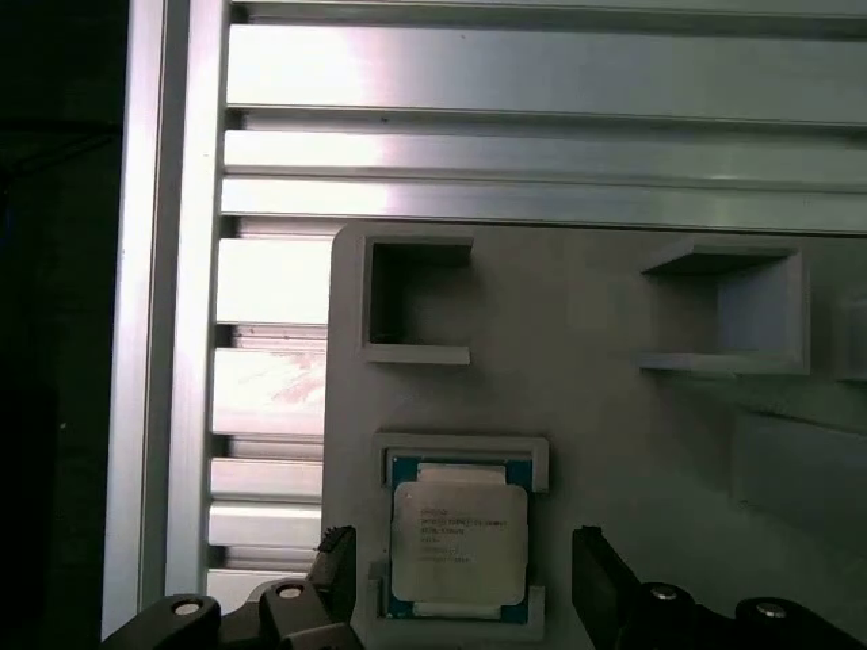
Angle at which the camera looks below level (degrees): 88°
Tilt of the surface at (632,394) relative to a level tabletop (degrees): 0°
